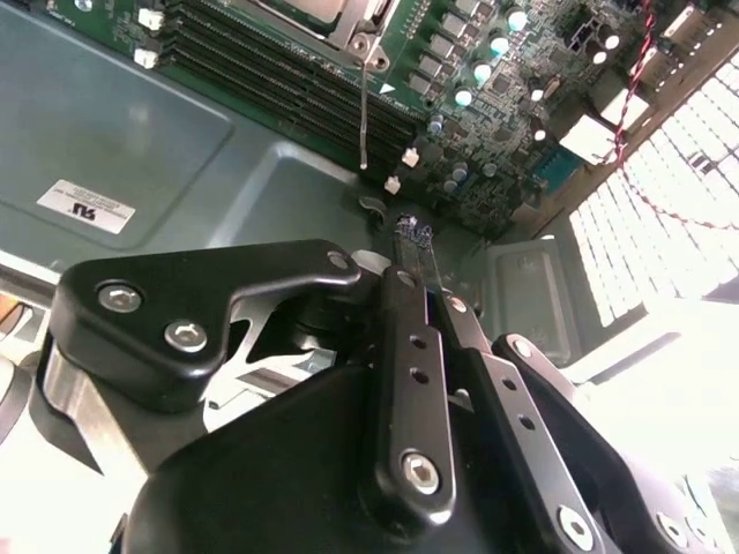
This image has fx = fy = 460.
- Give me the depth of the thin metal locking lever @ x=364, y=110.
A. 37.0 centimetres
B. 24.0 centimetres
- B
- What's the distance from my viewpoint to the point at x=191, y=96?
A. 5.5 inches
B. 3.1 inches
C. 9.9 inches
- C
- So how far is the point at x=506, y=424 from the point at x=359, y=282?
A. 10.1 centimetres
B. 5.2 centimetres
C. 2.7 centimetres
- B
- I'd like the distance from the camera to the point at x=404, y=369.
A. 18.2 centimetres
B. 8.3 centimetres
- B
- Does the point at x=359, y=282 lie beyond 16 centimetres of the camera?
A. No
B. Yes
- A
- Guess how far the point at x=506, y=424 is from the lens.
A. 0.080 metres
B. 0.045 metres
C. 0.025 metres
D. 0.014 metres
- A
